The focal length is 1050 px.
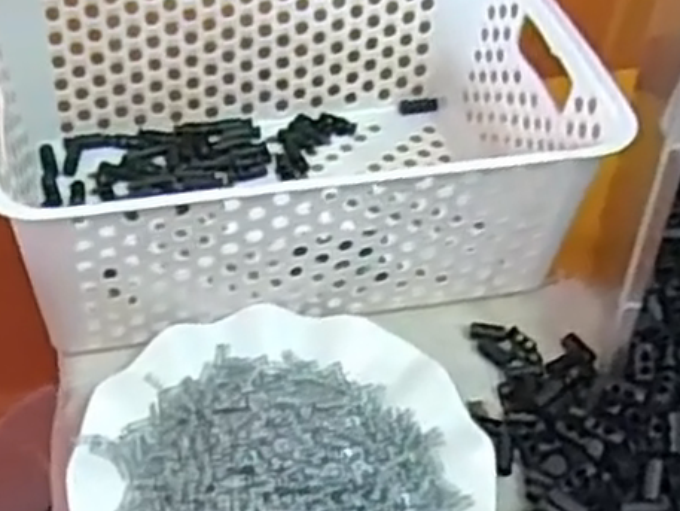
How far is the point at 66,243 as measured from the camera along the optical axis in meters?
0.459

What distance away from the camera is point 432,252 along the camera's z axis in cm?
53.3

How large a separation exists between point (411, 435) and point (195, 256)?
13.0 centimetres

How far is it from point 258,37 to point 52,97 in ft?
0.418

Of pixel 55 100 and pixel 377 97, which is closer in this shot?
pixel 55 100

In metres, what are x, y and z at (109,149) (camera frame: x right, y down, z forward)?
(-0.140, -0.064, 0.633)

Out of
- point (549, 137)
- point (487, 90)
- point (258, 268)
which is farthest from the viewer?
point (487, 90)

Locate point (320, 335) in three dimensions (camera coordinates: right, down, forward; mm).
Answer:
(-10, 40, 523)

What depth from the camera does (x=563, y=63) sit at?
56.4 centimetres

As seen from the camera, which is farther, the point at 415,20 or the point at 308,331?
the point at 415,20

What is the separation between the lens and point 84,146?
2.071 ft

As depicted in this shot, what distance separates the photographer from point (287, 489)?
1.428 ft

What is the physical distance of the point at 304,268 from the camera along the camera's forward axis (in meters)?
0.524

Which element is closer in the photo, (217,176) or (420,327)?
(420,327)

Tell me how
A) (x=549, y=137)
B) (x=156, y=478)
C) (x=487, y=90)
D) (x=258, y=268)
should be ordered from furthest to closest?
(x=487, y=90) > (x=549, y=137) > (x=258, y=268) > (x=156, y=478)

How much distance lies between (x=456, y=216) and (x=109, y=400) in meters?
0.187

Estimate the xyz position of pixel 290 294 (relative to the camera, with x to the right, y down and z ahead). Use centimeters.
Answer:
(-2.5, 2.0, 53.4)

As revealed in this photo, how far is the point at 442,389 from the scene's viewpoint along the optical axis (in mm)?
504

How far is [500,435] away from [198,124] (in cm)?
27.5

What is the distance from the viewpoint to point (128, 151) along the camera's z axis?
24.98 inches

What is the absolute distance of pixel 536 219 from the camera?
1.731ft

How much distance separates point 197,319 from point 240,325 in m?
0.022

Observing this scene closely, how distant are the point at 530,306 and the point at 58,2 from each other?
0.310 metres
